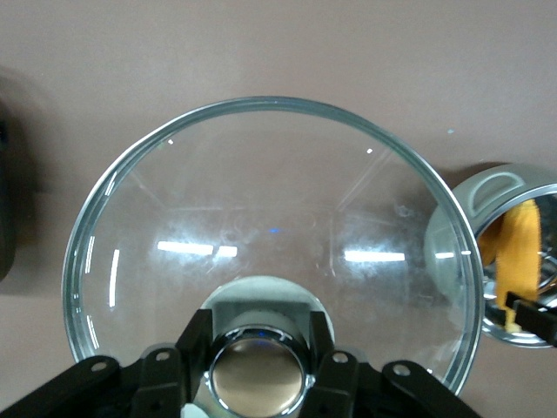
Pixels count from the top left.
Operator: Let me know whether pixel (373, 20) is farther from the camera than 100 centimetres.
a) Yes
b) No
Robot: b
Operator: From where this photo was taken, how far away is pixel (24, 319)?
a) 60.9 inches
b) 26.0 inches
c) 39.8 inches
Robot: b
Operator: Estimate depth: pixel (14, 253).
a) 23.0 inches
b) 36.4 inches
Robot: a
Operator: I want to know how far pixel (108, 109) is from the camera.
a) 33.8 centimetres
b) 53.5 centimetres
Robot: b
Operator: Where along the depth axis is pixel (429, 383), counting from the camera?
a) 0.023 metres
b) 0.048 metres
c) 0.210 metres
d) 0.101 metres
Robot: d
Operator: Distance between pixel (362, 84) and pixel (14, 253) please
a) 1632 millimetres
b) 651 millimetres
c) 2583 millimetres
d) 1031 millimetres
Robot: b
